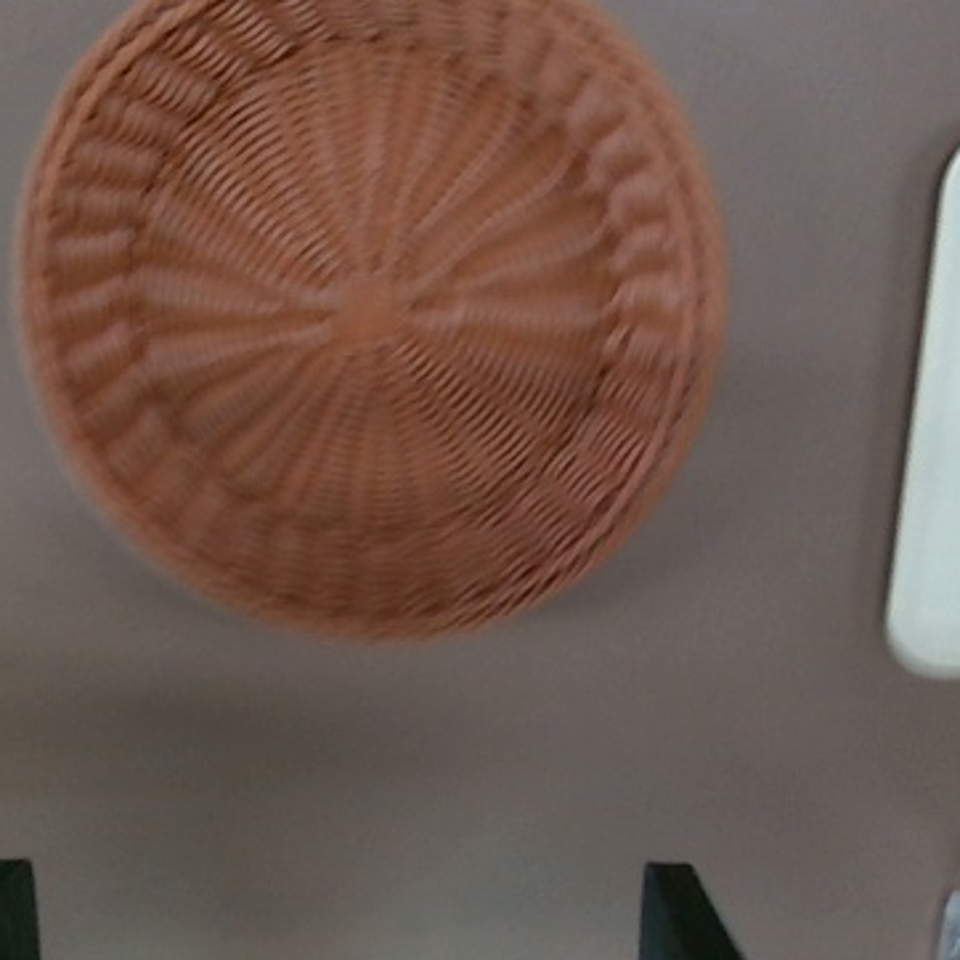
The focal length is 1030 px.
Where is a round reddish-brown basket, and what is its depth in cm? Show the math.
Location: (372, 232)
Endpoints: (22, 278), (722, 278)
Size in the image = 722 - 22 = 700 px
Actual size ≈ 28.7 cm
Depth = focal length × actual size / size in the image = 1030 × 28.7 / 700 = 42.2 cm
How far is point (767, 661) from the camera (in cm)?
53.4
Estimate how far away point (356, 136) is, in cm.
44.1
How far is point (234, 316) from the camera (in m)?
0.472
